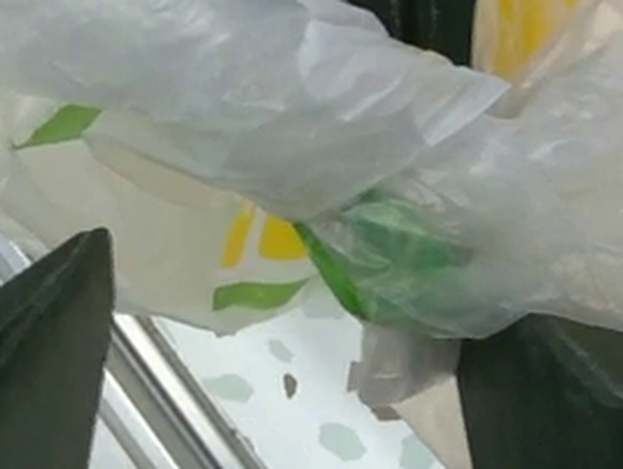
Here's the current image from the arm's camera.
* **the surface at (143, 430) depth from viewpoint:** 40.8 centimeters.
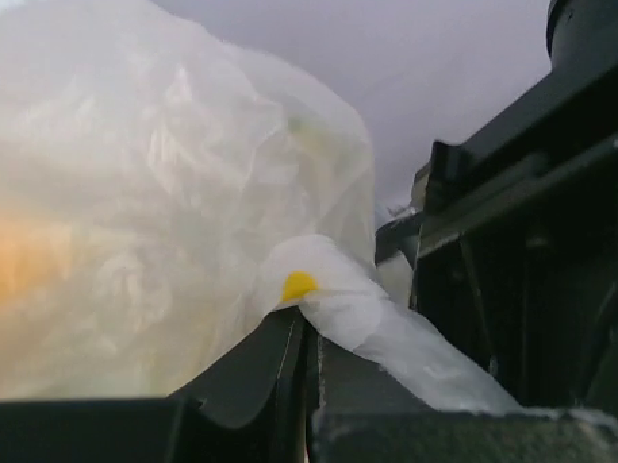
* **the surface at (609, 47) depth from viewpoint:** 8.0 centimeters.
